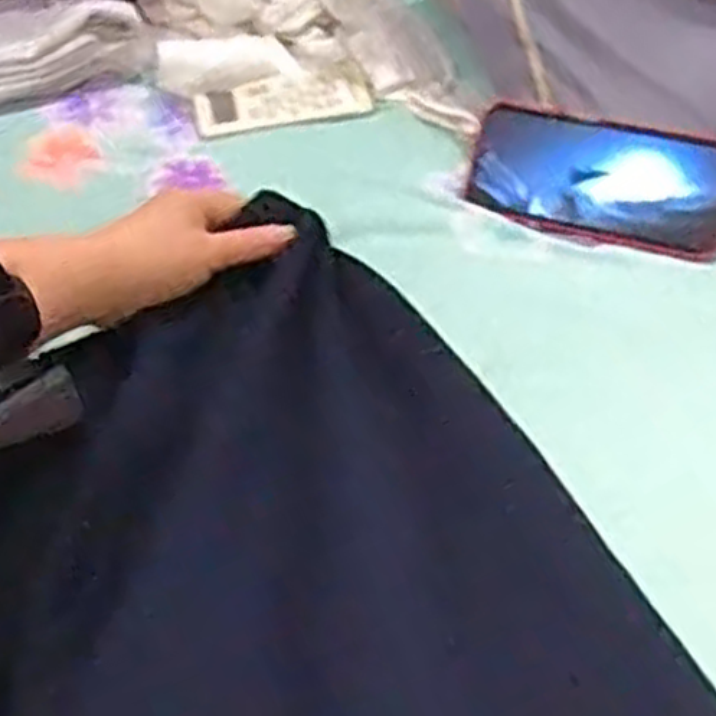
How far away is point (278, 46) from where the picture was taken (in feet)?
2.700

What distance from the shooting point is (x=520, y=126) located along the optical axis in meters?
0.712

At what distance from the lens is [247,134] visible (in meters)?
0.782

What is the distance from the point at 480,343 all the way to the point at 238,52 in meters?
0.340

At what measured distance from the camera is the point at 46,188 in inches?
29.40

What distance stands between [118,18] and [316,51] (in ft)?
0.523

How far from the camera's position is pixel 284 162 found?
0.756 metres

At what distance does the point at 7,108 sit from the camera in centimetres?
78.0

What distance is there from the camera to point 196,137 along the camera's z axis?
30.72 inches

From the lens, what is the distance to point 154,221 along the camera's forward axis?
0.571m

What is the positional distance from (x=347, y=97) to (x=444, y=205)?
15.2cm

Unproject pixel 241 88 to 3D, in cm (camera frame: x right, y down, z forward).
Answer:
(-9.0, -20.9, 79.6)

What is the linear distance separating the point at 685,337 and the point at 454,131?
0.236m

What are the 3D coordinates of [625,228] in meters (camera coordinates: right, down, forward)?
(0.170, -0.085, 0.705)

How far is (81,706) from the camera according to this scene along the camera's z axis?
54.7cm

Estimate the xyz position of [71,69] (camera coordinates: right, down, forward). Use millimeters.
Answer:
(-224, -227, 788)

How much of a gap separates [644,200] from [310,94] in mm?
259

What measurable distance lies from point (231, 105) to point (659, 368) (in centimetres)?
37.6
